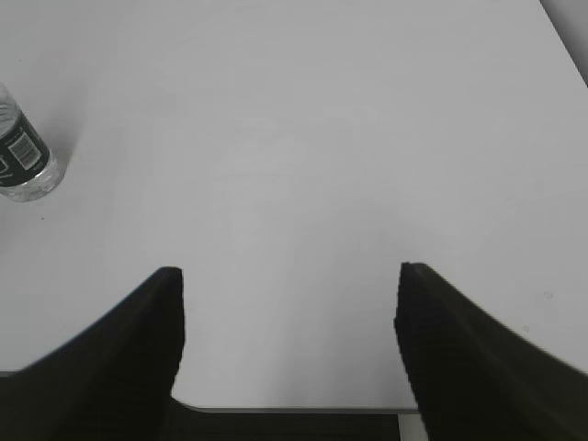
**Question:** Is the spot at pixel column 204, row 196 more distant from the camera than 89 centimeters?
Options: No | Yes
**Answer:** No

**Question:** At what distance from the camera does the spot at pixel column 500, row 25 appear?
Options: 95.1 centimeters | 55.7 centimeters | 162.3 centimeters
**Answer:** 55.7 centimeters

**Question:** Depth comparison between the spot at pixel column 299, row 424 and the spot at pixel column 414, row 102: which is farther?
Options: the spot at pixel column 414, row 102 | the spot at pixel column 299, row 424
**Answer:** the spot at pixel column 414, row 102

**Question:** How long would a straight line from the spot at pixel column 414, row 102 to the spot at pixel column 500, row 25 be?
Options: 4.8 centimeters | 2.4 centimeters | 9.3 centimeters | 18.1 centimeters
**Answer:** 18.1 centimeters

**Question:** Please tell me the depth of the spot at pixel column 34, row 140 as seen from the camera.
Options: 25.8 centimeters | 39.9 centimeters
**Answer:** 39.9 centimeters

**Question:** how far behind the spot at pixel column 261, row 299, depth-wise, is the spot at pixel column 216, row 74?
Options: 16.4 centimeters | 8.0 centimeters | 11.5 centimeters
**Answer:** 16.4 centimeters

